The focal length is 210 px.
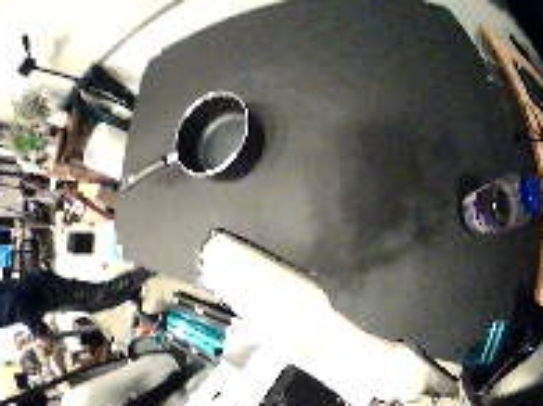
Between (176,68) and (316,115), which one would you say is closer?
(316,115)

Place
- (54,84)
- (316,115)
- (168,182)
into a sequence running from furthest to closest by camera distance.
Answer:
(54,84) > (168,182) > (316,115)

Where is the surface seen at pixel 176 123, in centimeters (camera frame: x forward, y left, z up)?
(61.7, 28.3, 26.5)

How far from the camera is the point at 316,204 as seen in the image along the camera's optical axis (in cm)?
42.7

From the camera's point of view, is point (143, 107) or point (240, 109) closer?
point (240, 109)

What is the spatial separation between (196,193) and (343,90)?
43.0cm

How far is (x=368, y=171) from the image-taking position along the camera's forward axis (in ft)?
1.33

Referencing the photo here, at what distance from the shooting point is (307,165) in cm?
44.9

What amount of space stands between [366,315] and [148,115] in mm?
889

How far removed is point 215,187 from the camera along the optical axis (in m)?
0.51

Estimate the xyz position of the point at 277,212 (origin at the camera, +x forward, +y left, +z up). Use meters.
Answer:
(0.450, -0.012, -0.020)

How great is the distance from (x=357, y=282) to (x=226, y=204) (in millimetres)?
322

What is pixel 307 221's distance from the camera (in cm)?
42.5

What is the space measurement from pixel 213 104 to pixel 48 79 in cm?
126.1

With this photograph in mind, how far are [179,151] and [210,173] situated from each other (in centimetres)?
12.9

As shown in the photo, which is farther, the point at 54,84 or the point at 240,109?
the point at 54,84

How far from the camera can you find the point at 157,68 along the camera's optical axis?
29.21 inches

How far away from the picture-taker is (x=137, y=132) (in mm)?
694

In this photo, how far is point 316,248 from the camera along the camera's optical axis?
0.41 meters

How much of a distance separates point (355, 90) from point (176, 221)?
541 millimetres

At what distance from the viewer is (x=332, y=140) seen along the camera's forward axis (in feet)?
1.45

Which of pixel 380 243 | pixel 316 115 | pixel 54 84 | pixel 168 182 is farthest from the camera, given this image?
pixel 54 84

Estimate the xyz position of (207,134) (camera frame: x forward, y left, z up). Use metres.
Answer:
(0.548, 0.162, 0.188)
